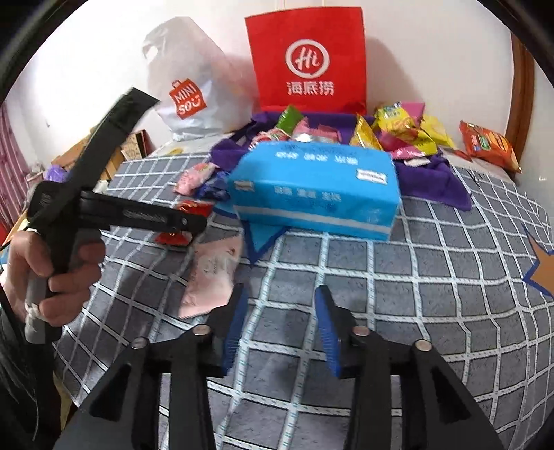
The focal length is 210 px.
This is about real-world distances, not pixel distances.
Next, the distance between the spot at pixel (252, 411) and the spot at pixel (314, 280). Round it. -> Roughly 11 cm.
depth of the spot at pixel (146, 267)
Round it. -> Close to 19 cm.
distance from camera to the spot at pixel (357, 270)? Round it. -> The spot at pixel (357, 270) sits about 17 cm away.
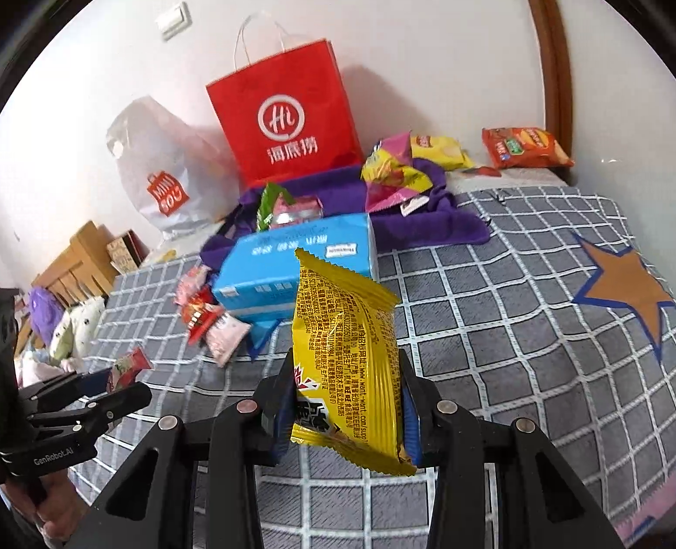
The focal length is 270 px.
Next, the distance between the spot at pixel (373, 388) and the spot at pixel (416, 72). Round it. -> Roughly 57 cm.
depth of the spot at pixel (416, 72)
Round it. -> Close to 41 cm.
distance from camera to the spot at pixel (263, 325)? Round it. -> The spot at pixel (263, 325) sits about 26 cm away.
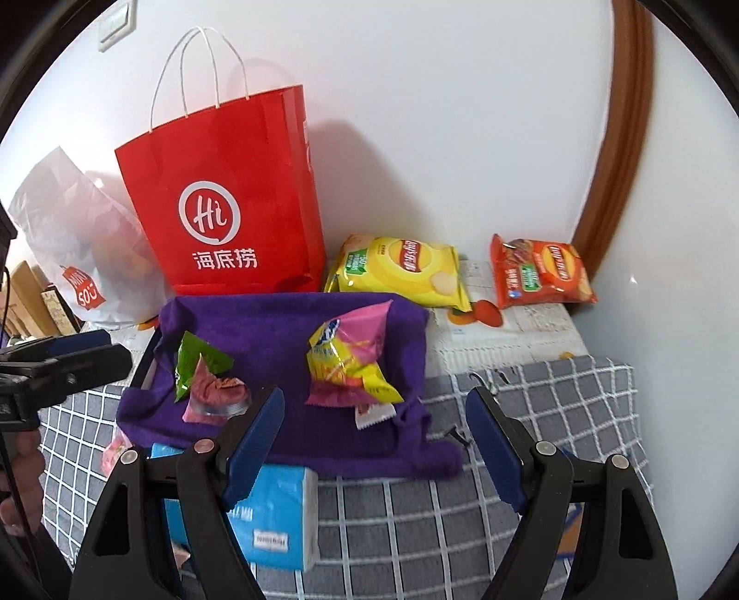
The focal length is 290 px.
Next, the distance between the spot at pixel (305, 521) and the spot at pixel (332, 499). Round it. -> Roughly 6 cm.
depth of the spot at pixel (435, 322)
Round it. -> Close to 36 cm.
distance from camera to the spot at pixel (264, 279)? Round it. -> The spot at pixel (264, 279) sits about 33 cm away.
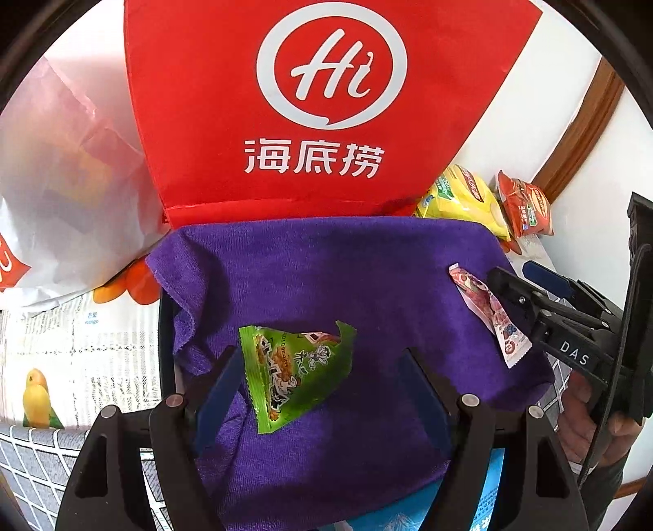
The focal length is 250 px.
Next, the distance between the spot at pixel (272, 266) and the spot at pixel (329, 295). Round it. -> Roughly 5 cm.
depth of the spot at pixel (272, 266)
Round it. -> Close to 20 cm.
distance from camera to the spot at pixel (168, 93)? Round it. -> The spot at pixel (168, 93) sits about 8 cm away.
